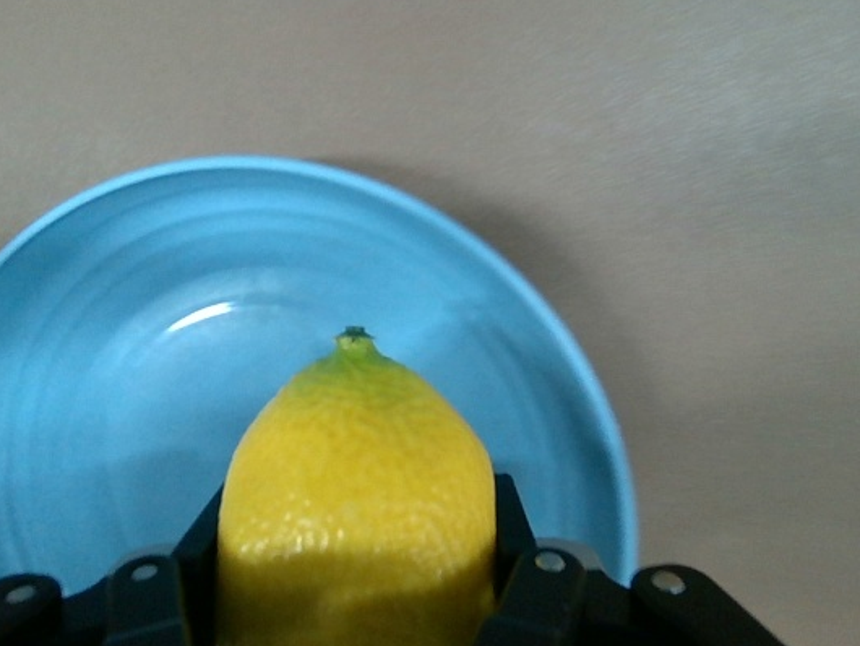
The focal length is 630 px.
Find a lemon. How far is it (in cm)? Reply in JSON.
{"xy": [357, 518], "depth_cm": 10.9}
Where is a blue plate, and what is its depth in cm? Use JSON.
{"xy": [101, 372], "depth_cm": 18.4}
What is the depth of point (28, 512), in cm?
18.8
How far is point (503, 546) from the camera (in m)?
0.122
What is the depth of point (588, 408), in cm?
15.0
